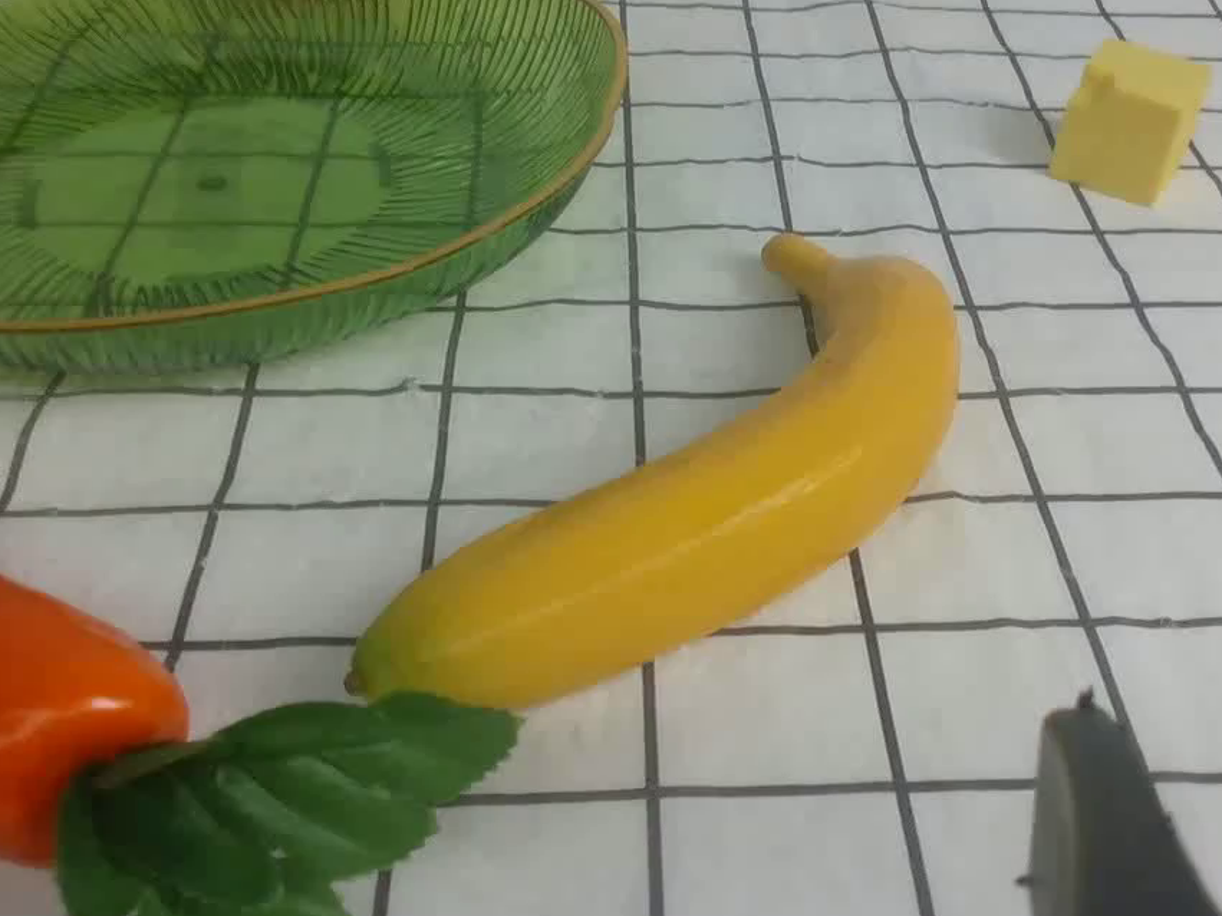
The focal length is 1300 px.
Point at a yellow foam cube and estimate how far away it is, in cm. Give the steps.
Location: (1132, 109)
Edges: (1107, 194), (1153, 49)
Span in the image = √((1153 − 1107)² + (194 − 49)²) = 152 px
True span ≈ 4.6 cm
Depth = focal length × true span / span in the image = 1300 × 4.6 / 152 = 39.3 cm
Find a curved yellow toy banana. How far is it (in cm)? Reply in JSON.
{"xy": [648, 562], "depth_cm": 25.1}
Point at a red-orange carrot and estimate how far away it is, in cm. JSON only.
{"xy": [9, 691], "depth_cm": 21.4}
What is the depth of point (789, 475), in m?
0.267
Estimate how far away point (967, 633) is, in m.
0.284
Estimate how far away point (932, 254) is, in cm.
39.3
